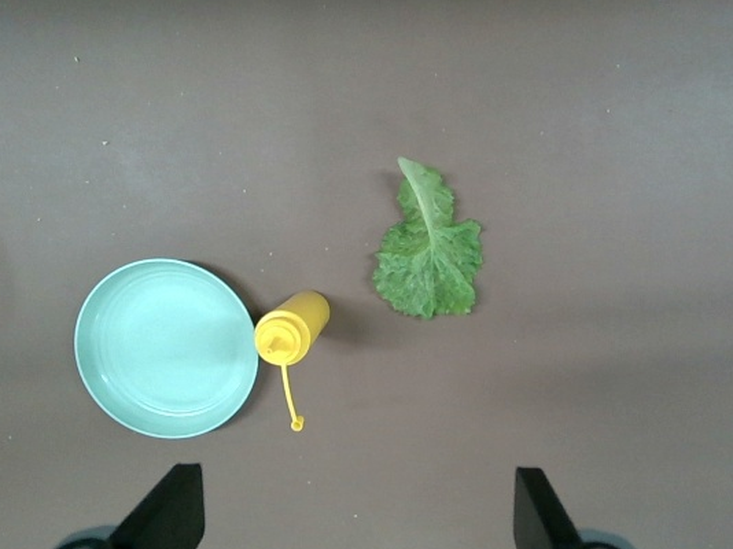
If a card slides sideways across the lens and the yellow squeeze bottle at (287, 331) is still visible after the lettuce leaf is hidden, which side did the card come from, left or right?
right

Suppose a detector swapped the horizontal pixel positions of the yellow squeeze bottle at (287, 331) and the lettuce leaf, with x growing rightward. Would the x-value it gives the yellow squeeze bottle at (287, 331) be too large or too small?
too large

